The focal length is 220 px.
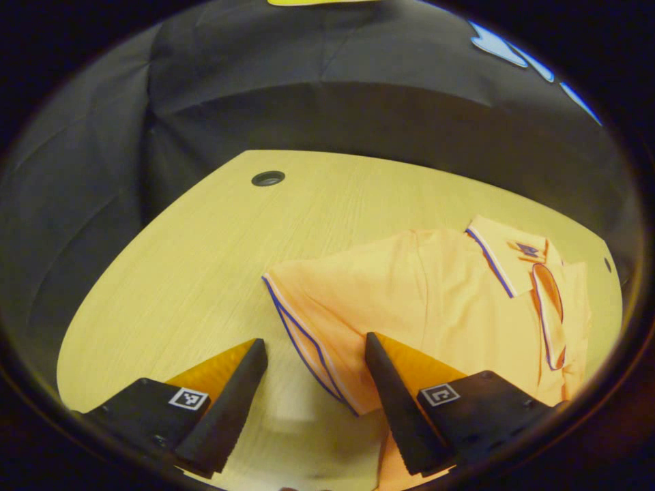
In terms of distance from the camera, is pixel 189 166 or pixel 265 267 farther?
pixel 189 166

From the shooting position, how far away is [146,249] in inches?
8.38

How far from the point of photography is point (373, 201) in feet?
0.966

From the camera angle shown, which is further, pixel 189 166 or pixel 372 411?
pixel 189 166

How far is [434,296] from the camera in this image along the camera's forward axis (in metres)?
0.179

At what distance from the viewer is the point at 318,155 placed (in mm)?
407

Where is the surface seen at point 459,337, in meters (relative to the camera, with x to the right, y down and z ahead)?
(0.117, 0.090, 0.150)

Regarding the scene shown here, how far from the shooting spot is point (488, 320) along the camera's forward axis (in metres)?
0.158

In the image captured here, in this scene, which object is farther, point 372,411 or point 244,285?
point 244,285

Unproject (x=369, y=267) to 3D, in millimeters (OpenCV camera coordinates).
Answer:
(39, 23, 200)

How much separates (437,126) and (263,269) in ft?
1.314

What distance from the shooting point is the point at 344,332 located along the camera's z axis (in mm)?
155

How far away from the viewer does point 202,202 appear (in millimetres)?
287

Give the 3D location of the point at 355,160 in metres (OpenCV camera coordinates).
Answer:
(0.056, -0.187, 0.392)

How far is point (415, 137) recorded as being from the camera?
0.344 metres

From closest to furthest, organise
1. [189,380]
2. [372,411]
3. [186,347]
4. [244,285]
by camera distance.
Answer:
[189,380], [372,411], [186,347], [244,285]

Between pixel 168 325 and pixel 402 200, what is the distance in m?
0.335

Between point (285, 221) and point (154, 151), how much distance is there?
2.041 feet

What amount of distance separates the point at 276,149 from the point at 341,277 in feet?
1.311

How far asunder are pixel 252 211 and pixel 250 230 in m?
0.041

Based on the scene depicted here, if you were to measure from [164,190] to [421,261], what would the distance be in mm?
779

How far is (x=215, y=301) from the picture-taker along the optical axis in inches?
6.78

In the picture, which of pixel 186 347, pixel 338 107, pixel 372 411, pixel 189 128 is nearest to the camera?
pixel 372 411
